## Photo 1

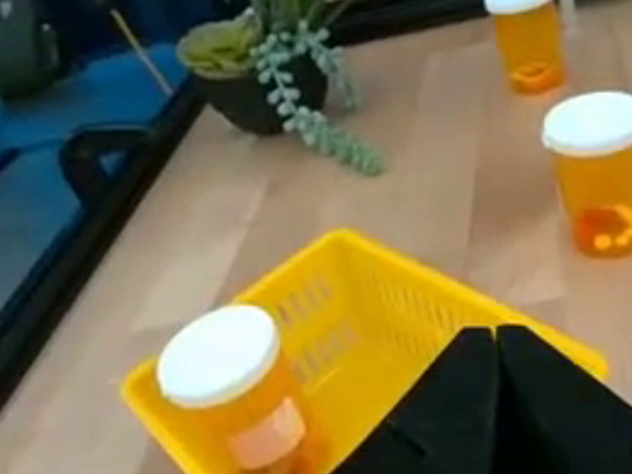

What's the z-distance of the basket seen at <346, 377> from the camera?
around 13.8 inches
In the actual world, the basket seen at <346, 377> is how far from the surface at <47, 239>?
around 95.0 inches
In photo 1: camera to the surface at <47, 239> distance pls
around 102.7 inches
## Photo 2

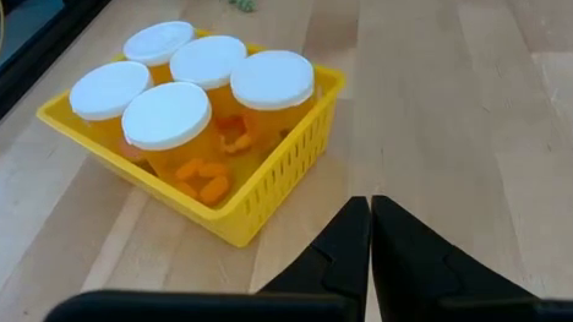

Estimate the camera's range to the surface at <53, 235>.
around 10.0 inches
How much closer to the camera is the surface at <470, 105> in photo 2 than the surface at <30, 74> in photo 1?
132.1 inches
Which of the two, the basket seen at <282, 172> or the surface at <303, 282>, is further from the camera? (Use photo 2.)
the basket seen at <282, 172>
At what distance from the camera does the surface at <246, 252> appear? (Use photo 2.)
around 8.9 inches
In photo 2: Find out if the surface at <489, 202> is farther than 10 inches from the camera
nope
